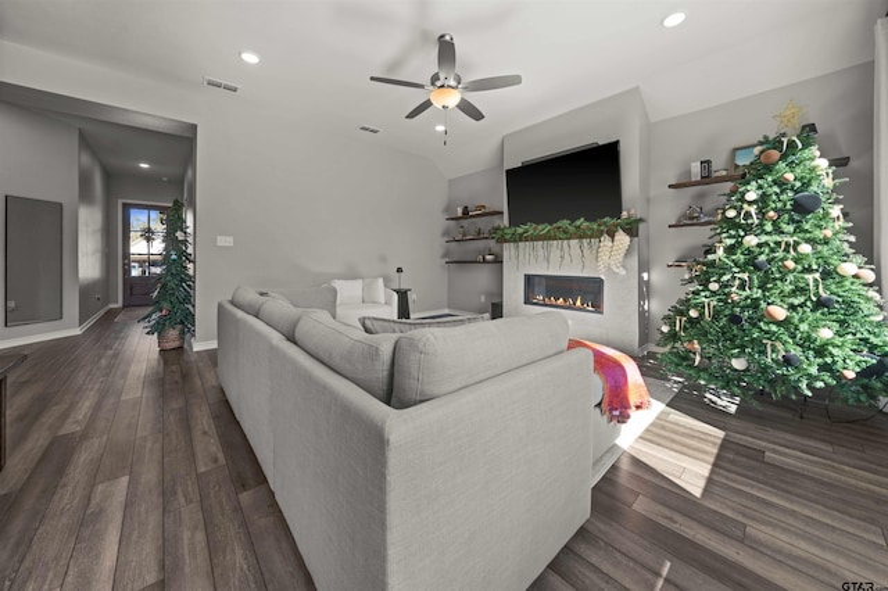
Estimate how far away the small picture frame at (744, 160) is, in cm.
342.6
